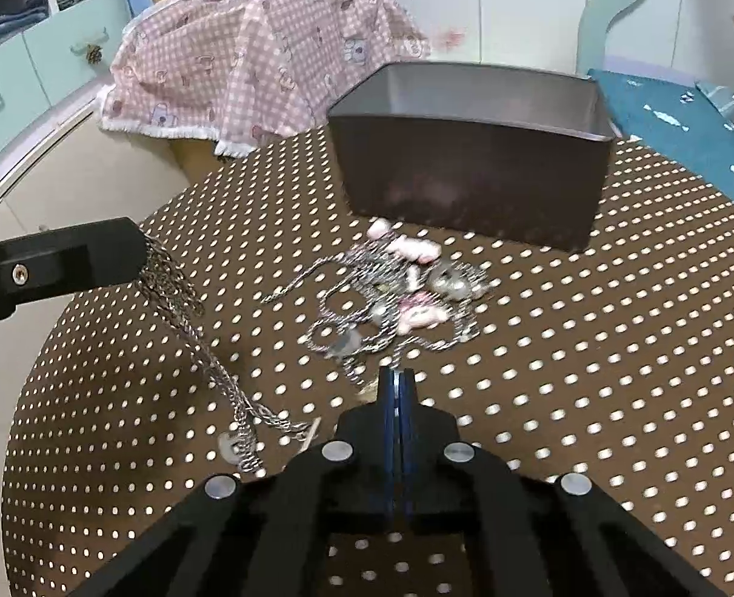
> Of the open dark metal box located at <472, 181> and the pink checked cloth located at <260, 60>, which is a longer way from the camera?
I think the pink checked cloth.
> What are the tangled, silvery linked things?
They are metal chains.
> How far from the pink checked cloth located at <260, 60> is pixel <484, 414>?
My estimate is 0.744 meters.
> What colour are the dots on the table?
The dots on the table are white.
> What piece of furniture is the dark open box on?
Table
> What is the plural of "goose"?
It is "geese".
